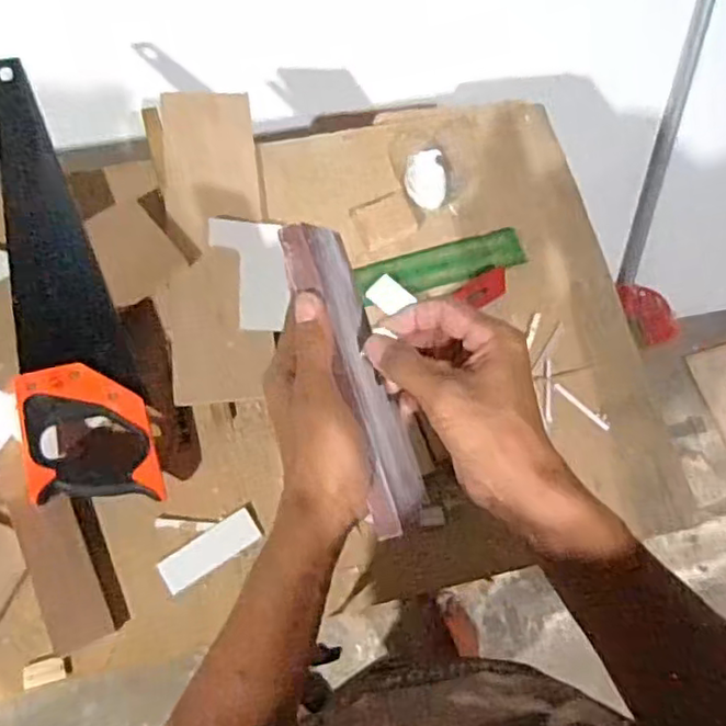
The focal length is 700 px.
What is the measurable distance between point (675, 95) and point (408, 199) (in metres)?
0.760

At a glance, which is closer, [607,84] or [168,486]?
[168,486]

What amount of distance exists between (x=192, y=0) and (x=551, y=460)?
954 millimetres

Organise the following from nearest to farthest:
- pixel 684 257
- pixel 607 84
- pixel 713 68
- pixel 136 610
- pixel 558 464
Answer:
pixel 558 464 → pixel 136 610 → pixel 607 84 → pixel 713 68 → pixel 684 257

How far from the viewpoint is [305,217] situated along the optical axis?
0.770m

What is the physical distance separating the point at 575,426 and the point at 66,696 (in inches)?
41.74

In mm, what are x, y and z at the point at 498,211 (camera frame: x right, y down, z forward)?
(156, -175, 801)

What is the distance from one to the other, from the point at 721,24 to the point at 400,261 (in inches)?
44.73

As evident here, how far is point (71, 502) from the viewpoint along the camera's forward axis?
0.620m

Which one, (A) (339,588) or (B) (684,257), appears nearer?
(A) (339,588)

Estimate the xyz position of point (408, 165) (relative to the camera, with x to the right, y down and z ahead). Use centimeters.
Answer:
(5.1, -22.4, 78.7)

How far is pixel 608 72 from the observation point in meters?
1.245

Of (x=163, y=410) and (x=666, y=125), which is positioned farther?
(x=666, y=125)

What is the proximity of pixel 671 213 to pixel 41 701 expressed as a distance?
170.0cm

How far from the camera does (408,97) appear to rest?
1244 mm

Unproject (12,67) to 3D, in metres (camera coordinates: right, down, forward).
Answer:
(-0.384, -0.324, 0.763)

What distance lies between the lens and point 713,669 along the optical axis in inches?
13.48

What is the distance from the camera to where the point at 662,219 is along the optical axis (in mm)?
1708

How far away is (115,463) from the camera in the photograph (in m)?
0.651

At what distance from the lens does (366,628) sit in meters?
1.325

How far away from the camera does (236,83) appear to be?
108.1 centimetres

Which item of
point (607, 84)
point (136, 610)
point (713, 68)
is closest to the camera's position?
point (136, 610)

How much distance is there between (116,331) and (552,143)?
0.544m
